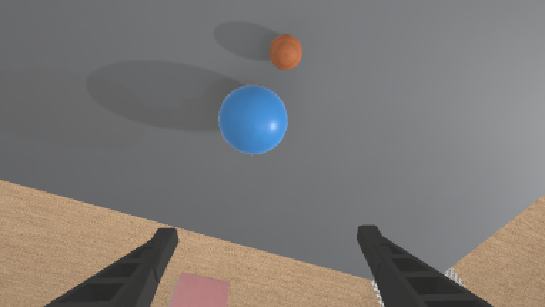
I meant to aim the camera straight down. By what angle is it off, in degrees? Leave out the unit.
31
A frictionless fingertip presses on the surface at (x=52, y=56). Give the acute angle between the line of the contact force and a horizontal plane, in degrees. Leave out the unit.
90
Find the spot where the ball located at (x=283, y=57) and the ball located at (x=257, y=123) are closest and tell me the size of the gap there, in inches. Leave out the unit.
0.8
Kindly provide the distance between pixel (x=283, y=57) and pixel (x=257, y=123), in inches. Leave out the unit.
2.5
